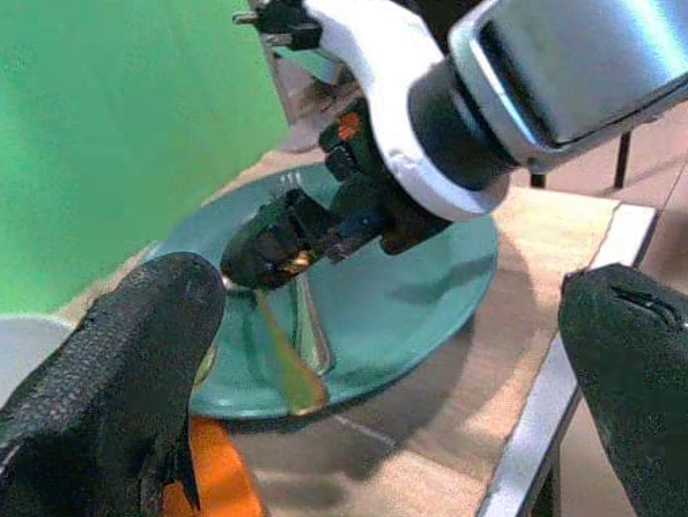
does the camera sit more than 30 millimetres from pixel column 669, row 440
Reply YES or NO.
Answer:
YES
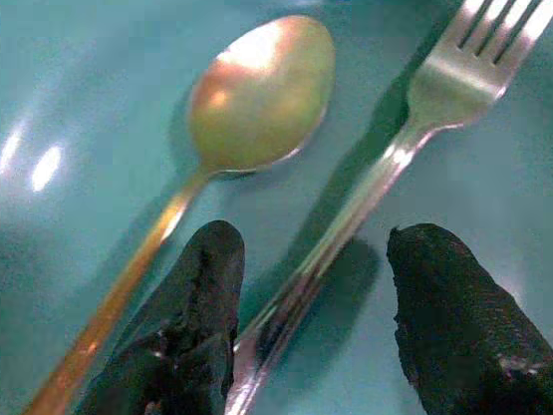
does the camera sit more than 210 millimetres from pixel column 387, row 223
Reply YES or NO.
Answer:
NO
